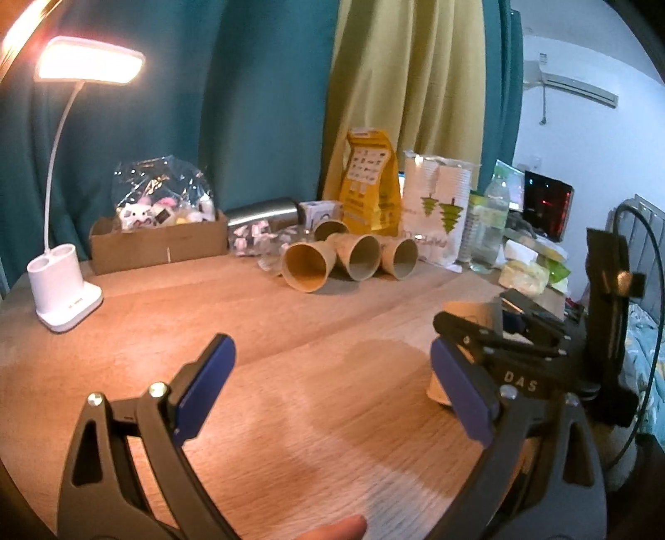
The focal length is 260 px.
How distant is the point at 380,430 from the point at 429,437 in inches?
1.68

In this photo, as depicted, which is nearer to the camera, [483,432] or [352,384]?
[483,432]

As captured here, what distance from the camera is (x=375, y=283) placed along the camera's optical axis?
41.0 centimetres

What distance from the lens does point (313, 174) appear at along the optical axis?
0.572 meters

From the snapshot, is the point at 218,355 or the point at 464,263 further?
the point at 464,263

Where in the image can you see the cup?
(465, 315)

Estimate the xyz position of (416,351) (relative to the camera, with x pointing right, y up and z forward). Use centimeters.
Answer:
(9.6, -9.0, 26.4)

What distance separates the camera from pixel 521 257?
0.410 meters

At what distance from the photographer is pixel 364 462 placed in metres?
0.142

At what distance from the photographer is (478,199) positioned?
46.3 cm

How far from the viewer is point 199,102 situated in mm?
384

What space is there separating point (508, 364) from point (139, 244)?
465mm

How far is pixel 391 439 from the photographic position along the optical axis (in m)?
0.163

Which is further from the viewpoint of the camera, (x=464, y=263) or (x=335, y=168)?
(x=335, y=168)

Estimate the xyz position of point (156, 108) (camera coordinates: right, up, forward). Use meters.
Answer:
(-0.316, 0.297, 0.313)

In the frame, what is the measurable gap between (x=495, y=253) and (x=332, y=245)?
1.195ft

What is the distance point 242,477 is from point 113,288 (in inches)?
12.72

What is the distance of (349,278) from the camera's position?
0.417m
